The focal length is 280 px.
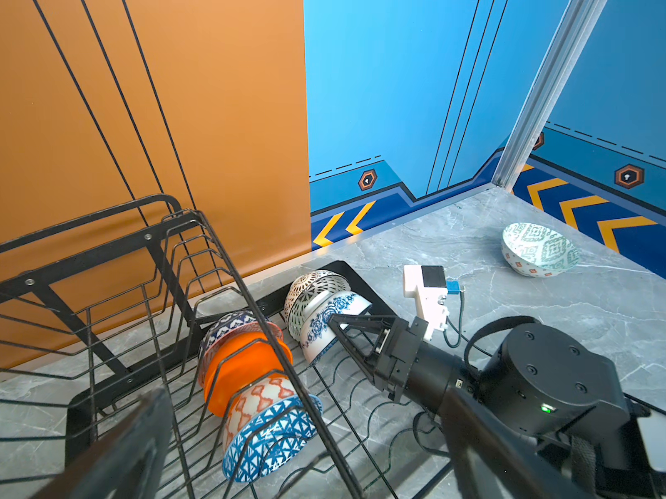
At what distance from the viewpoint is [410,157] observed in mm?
616

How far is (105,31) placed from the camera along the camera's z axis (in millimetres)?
266

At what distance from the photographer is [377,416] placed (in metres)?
0.375

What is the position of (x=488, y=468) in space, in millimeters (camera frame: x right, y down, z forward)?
(42, 55, 81)

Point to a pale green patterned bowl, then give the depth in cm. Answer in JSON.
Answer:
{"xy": [539, 248], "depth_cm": 58.5}

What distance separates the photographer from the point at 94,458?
5.9 cm

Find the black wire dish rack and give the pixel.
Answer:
(61,259)

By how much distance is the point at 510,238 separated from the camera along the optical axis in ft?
1.929

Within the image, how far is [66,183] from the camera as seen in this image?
319mm

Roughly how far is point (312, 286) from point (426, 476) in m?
0.246

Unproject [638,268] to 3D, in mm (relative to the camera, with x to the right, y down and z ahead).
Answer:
(580, 32, 592)

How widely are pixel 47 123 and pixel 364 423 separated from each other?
1.639 ft

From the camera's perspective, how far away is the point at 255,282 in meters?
0.533

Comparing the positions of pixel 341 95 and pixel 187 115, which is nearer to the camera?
pixel 187 115

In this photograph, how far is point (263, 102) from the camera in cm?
39.1

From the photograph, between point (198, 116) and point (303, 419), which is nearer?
point (303, 419)

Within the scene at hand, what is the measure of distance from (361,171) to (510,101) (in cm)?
40.3

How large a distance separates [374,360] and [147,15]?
41.7cm

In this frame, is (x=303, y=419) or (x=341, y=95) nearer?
(x=303, y=419)
